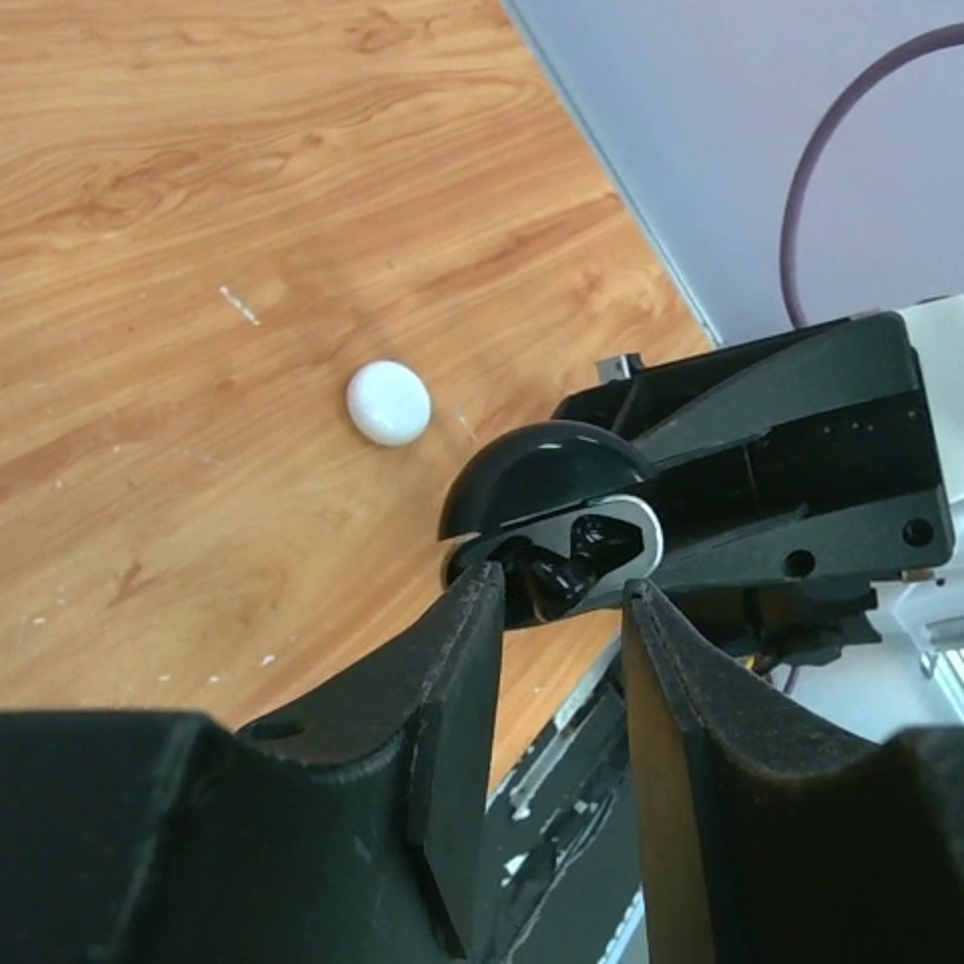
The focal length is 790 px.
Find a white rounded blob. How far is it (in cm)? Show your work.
Location: (390, 402)
Opposite edges: (357, 373), (419, 434)
Size in pixels = √((419 - 357)² + (434 - 373)²) = 87 px
Real size ≈ 4.8 cm
Depth = focal length · real size / size in pixels = 790 · 4.8 / 87 = 43.6 cm
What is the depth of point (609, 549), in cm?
17.0
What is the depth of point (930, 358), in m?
0.220
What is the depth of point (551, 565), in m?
0.159
